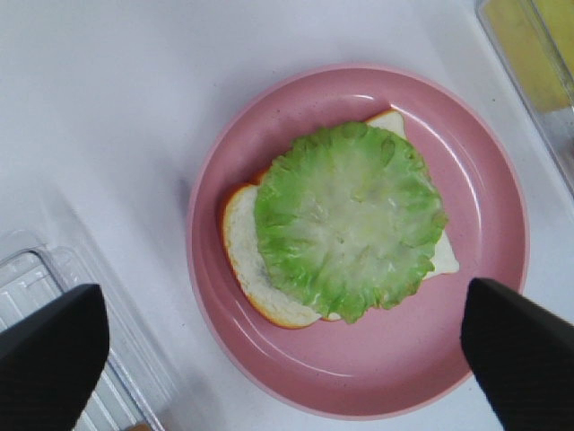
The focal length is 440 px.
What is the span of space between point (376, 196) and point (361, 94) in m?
0.065

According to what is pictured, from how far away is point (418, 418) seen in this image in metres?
0.298

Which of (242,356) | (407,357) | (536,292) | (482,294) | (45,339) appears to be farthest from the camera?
(536,292)

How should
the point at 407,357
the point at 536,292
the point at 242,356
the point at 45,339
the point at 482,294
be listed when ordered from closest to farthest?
the point at 45,339 → the point at 482,294 → the point at 242,356 → the point at 407,357 → the point at 536,292

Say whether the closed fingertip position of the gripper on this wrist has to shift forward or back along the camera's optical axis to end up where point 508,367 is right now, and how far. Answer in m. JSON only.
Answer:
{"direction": "back", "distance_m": 0.020}

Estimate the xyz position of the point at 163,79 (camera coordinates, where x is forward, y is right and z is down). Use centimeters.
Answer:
(27.8, -7.6, -7.3)

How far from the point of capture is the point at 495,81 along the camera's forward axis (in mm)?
307

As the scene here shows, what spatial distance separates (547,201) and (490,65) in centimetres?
10.3

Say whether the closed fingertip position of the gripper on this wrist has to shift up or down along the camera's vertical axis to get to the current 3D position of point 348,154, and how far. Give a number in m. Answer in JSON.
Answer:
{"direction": "up", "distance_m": 0.056}

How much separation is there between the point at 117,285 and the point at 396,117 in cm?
20.0

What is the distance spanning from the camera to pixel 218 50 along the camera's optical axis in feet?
0.926

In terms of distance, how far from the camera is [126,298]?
0.901 ft

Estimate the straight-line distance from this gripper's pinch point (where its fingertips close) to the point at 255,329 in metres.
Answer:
0.165

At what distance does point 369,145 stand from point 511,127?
0.118m

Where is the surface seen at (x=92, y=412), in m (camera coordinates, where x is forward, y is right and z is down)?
(0.272, -0.117, 0.132)

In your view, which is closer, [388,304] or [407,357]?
[388,304]

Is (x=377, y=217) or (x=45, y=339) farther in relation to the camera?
(x=377, y=217)

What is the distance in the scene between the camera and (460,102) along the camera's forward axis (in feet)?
0.877

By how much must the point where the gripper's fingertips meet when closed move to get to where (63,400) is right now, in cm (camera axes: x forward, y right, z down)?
(-2.3, -4.9, 1.3)

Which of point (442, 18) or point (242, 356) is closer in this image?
point (242, 356)

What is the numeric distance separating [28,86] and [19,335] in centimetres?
22.5

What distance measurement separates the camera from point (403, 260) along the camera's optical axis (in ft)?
0.874

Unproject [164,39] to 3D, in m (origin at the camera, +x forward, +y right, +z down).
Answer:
(0.278, -0.075, -0.098)

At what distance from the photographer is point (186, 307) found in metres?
0.280

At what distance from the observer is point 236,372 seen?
0.284 meters

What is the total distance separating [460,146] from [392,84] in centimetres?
6.2

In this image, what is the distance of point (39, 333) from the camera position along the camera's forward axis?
9.0 centimetres
